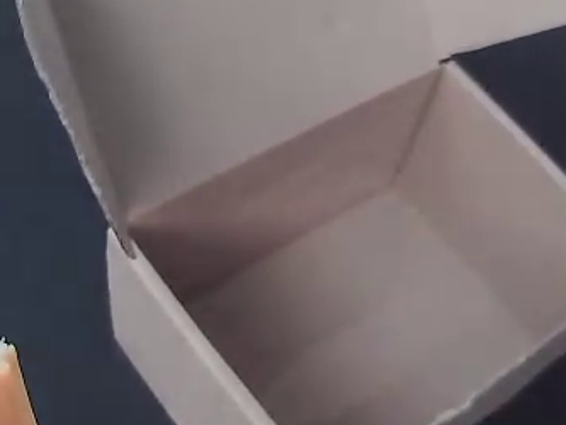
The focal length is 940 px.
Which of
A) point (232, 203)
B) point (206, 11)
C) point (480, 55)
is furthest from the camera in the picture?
point (480, 55)

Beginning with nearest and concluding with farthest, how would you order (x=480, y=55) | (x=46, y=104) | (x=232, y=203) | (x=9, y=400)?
(x=9, y=400), (x=232, y=203), (x=46, y=104), (x=480, y=55)

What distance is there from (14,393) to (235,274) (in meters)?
0.313

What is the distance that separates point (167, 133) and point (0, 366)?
0.745 feet

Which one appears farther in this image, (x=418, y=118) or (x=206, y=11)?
(x=418, y=118)

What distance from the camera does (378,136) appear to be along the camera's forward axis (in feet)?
1.392

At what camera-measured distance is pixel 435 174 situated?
0.451 meters

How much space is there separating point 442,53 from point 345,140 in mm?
57

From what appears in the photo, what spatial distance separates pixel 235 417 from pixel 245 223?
0.374 ft

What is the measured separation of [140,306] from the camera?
13.62 inches

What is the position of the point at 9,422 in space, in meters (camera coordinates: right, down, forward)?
(-0.039, 0.029, 0.122)

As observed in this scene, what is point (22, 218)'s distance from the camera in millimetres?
438

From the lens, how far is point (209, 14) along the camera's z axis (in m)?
0.346

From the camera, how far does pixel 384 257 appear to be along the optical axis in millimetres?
455

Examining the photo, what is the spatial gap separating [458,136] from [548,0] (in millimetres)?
82

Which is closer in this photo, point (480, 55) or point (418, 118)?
point (418, 118)

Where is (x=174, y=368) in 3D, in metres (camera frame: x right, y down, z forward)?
(-0.042, 0.058, 0.348)

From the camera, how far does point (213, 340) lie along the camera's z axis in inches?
16.38

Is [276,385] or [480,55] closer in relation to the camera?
[276,385]

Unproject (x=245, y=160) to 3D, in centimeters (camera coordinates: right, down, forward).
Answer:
(-1.5, -2.0, 36.3)

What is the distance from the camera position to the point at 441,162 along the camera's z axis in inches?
17.43

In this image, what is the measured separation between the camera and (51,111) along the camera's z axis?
47.8cm

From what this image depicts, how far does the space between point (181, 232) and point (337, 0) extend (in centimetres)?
11.3
